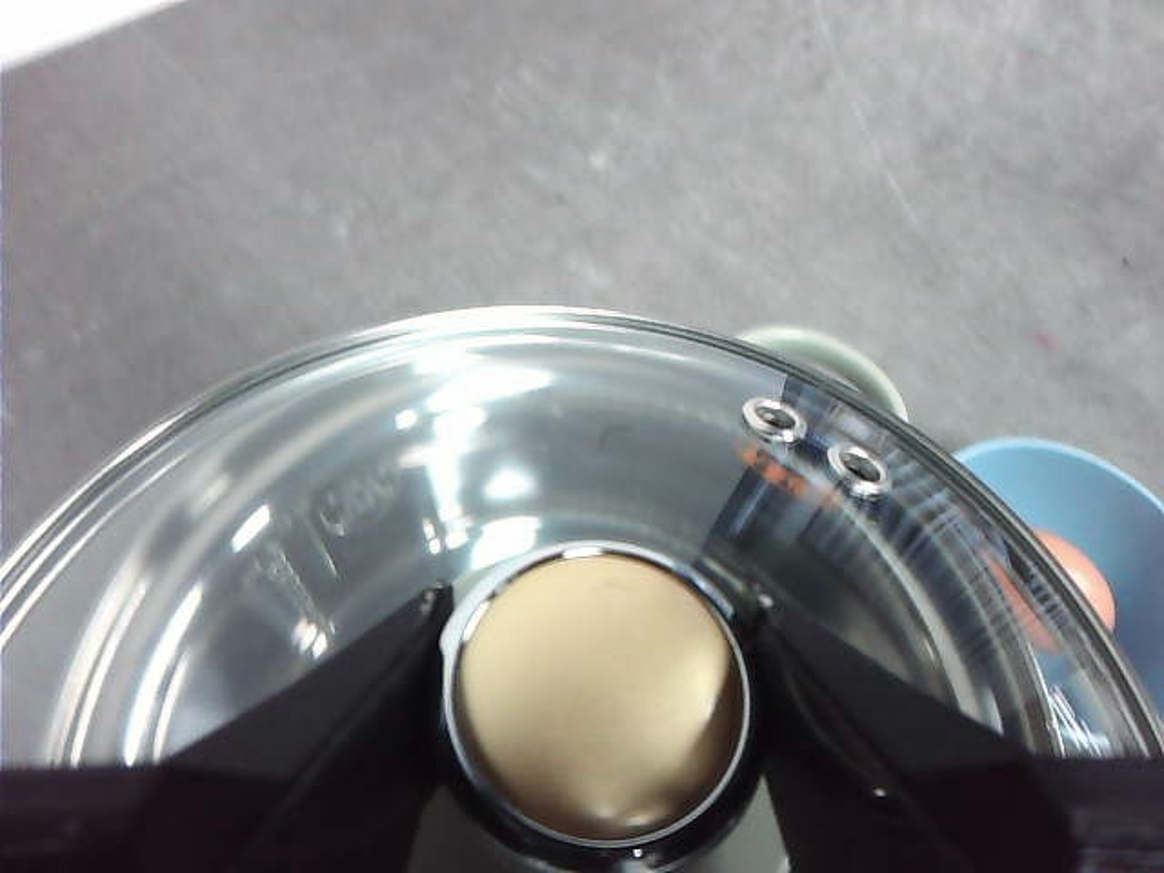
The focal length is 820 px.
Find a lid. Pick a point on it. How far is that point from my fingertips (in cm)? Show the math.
Where the fingertips would meet: pixel (595, 604), depth ~ 13.3 cm
Lid: pixel (393, 462), depth ~ 18.7 cm
Forward = object depth - fingertip depth = 18.7 - 13.3 = 5.4 cm
Right of the fingertips ~ -4.6 cm
Down from the fingertips ~ -2.1 cm
Distance = sqrt(forward**2 + right**2 + down**2) = sqrt(5.4**2 + (-4.6)**2 + (-2.1)**2) = 7.4 cm
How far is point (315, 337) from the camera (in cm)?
41.4
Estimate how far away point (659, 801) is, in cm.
9.6
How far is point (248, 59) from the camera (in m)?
0.521
